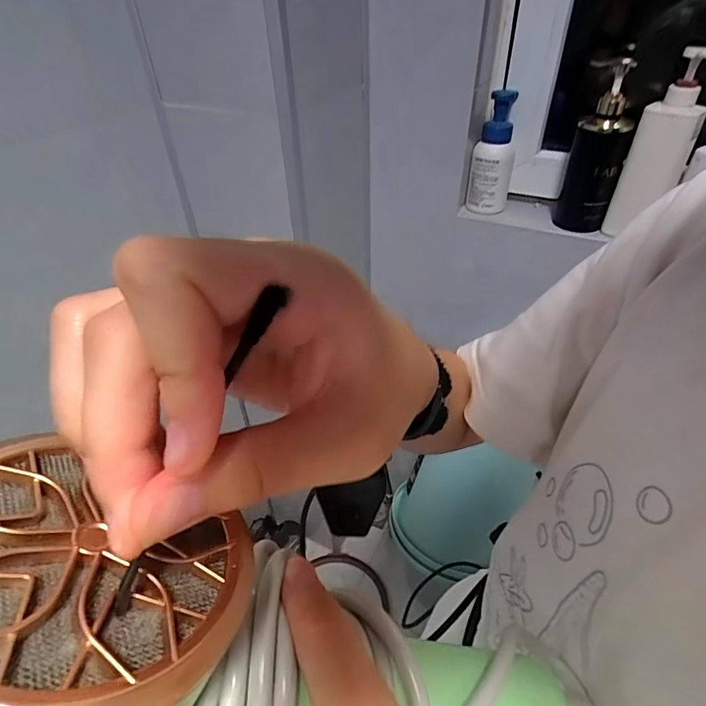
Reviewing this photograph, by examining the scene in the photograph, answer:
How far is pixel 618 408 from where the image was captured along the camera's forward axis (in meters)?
0.209

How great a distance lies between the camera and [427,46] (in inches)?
31.55

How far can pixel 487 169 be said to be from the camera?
0.736 m

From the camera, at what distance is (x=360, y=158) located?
1001 mm

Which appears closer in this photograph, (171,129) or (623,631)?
(623,631)

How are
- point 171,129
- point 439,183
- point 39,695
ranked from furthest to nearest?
point 439,183
point 171,129
point 39,695

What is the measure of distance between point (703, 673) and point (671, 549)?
37mm

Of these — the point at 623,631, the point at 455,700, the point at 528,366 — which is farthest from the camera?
the point at 528,366

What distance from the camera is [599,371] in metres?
0.237

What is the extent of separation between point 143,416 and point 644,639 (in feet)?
0.628

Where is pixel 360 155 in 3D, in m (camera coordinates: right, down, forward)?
(0.016, -0.437, 0.991)

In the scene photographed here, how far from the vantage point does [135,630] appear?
96mm

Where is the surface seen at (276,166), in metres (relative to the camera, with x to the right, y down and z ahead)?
(-0.136, -0.332, 0.795)

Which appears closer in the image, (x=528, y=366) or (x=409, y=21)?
(x=528, y=366)

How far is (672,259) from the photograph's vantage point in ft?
0.684

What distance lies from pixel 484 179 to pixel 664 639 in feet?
2.343

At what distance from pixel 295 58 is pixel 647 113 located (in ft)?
1.638

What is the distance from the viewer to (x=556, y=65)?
699mm

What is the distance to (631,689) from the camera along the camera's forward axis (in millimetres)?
168

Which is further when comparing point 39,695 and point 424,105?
point 424,105

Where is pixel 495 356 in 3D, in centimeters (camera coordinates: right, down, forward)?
(9.0, 0.2, 28.4)

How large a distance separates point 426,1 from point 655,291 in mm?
782

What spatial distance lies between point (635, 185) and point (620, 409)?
2.054ft
